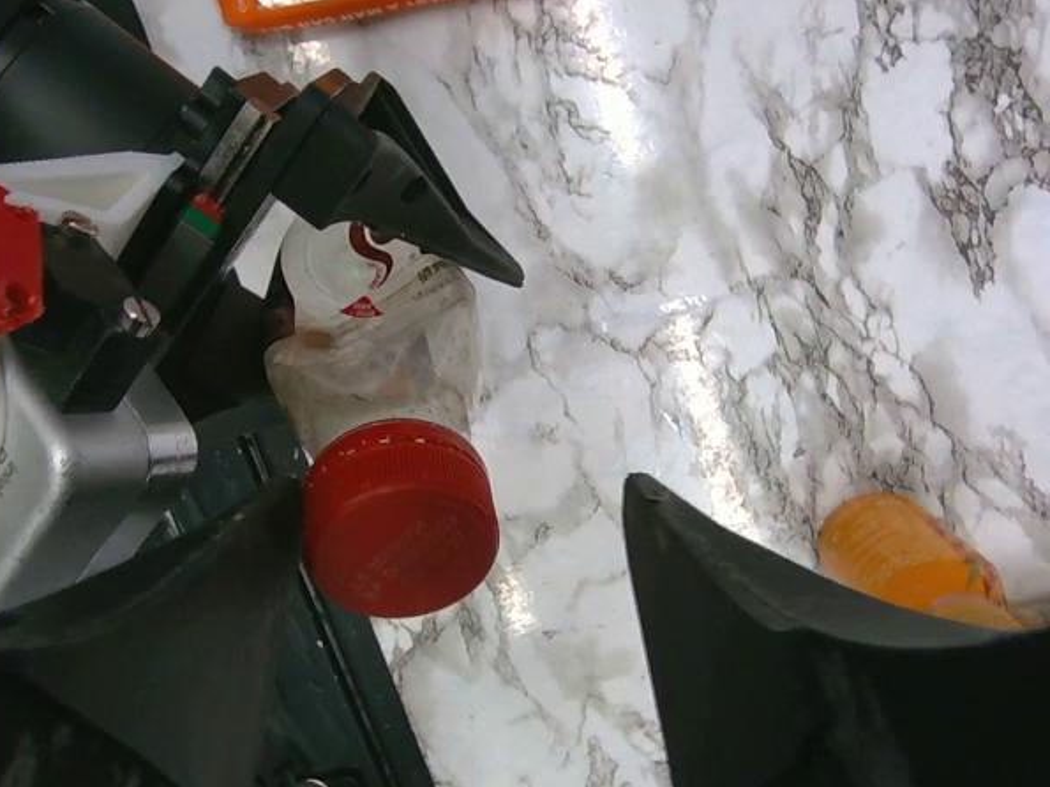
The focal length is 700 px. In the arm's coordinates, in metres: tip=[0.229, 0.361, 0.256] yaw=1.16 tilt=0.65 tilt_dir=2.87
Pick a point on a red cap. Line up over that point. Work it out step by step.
Red cap: at (401, 516)
Where the gripper would land: (461, 488)
Error right in the picture ≈ -0.009 m
Error up in the picture ≈ 0.001 m
Picture right, in the arm's axes = (cos(yaw), sin(yaw)) = (cos(1.16), sin(1.16)) = (0.399, 0.917)
Picture up, in the arm's axes = (-sin(yaw), cos(yaw)) = (-0.917, 0.399)
Move = error right × picture right + error up × picture up = -0.009 × (0.399, 0.917) + 0.001 × (-0.917, 0.399) = (-0.005, -0.008) m
Goal = tip + move = (0.229, 0.361) + (-0.005, -0.008) = (0.224, 0.353) m
Length of the move = √((-0.005)² + (-0.008)²) = 0.009 m
Already lined up (within 0.02 m)? 0.009 < 0.02, so yes
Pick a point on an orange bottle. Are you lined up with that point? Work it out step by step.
Orange bottle: at (883, 544)
Where the gripper would land: (461, 488)
Error right in the picture ≈ 0.178 m
Error up in the picture ≈ -0.095 m
Picture right, in the arm's axes = (cos(yaw), sin(yaw)) = (cos(1.16), sin(1.16)) = (0.399, 0.917)
Picture up, in the arm's axes = (-sin(yaw), cos(yaw)) = (-0.917, 0.399)
Move = error right × picture right + error up × picture up = 0.178 × (0.399, 0.917) + (-0.095) × (-0.917, 0.399) = (0.158, 0.125) m
Goal = tip + move = (0.229, 0.361) + (0.158, 0.125) = (0.387, 0.486) m
Length of the move = √(0.158² + 0.125²) = 0.201 m
Lined up (within 0.02 m)? 0.201 ≥ 0.02, so no
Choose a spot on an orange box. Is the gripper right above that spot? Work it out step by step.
Orange box: at (260, 0)
Where the gripper would land: (461, 488)
Error right in the picture ≈ -0.127 m
Error up in the picture ≈ 0.165 m
Picture right, in the arm's axes = (cos(yaw), sin(yaw)) = (cos(1.16), sin(1.16)) = (0.399, 0.917)
Picture up, in the arm's axes = (-sin(yaw), cos(yaw)) = (-0.917, 0.399)
Move = error right × picture right + error up × picture up = -0.127 × (0.399, 0.917) + 0.165 × (-0.917, 0.399) = (-0.202, -0.051) m
Goal = tip + move = (0.229, 0.361) + (-0.202, -0.051) = (0.027, 0.310) m
Length of the move = √((-0.202)² + (-0.051)²) = 0.208 m
Lined up (within 0.02 m)? 0.208 ≥ 0.02, so no
